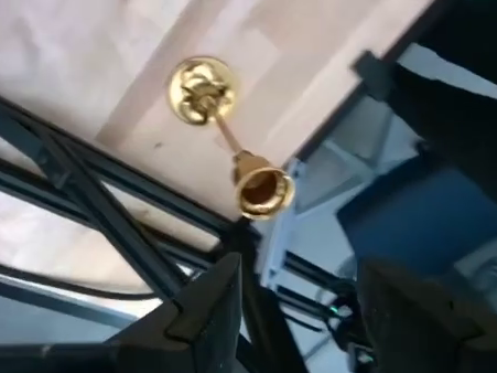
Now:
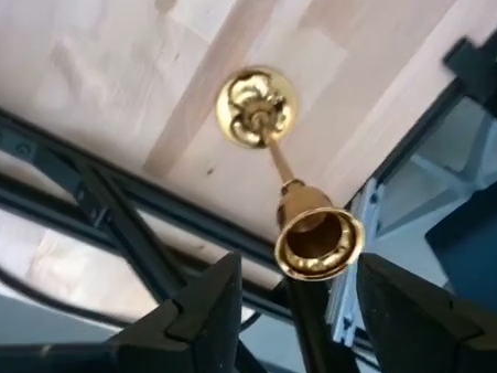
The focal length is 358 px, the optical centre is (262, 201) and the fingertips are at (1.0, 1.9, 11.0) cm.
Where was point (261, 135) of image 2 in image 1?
[207, 114]
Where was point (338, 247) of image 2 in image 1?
[275, 195]
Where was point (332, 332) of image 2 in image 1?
[259, 280]
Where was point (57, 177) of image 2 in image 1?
[16, 141]
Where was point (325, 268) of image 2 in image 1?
[266, 210]
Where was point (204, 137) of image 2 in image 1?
[155, 114]
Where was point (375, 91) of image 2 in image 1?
[300, 85]
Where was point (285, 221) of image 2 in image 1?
[240, 179]
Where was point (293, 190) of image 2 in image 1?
[244, 157]
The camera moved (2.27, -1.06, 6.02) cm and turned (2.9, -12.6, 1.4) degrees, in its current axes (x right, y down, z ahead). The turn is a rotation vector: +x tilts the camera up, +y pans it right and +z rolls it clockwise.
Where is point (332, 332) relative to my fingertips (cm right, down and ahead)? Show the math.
In image 1: (259, 280)
Lens distortion: small
Without the rotation = (259, 280) rotated by (-2.9, 12.6, -1.4) degrees = (342, 300)
Shift in y = 300 − 332 = -32 px
Pixels from centre = 300 − 201 = 99 px
Depth = (focal length × move down − pixels from centre × move ahead) / shift = (358 × (-1.06) − 99 × 6.02) / (-32) = (-379.48 − 595.98) / (-32) = -975.46 / (-32) = 30.5 cm
Right of the camera ≈ 5.9 cm
Down from the camera ≈ 11.3 cm
Offset = (right, down, depth) − fingertips = (5.9, 11.3, 30.5) − (1.0, 1.9, 11.0) = (4.9, 9.4, 19.5) cm
Between the fingers? no
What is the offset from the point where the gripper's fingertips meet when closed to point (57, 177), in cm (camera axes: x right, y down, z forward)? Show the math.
In image 1: (16, 141)
Lens distortion: small
Without the rotation = (16, 141) rotated by (-2.9, 12.6, -1.4) degrees = (118, 170)
Shift in x = 118 − 57 = 61 px
Pixels from centre = 118 − 262 = -144 px
Depth = (focal length × move right − pixels from centre × move ahead) / shift = (358 × 2.27 − (-144) × 6.02) / 61 = (812.66 − (-866.88)) / 61 = 1679.54 / 61 = 27.5 cm
Right of the camera ≈ -15.9 cm
Down from the camera ≈ -1.9 cm
Offset = (right, down, depth) − fingertips = (-15.9, -1.9, 27.5) − (1.0, 1.9, 11.0) = (-16.9, -3.8, 16.5) cm
Between the fingers? no
